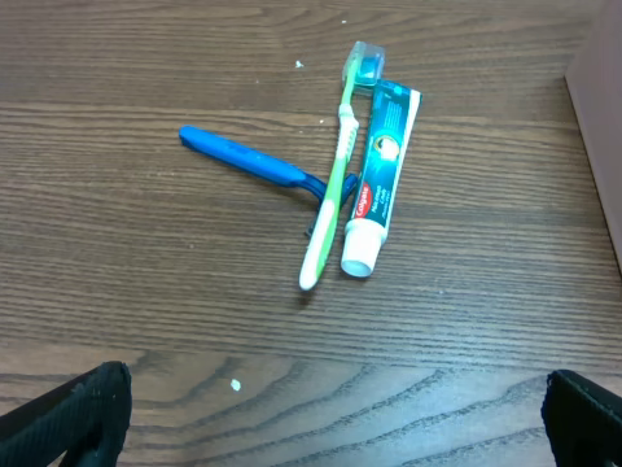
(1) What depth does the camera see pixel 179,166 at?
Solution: around 10.2 inches
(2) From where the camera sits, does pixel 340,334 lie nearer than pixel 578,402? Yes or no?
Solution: no
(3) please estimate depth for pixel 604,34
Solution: around 9.1 inches
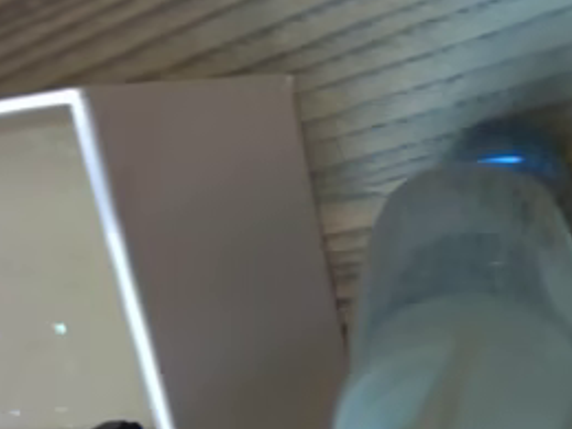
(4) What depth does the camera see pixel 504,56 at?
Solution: around 8.2 inches
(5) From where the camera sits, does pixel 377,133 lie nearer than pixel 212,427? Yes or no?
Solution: no
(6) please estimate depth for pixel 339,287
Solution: around 9.5 inches
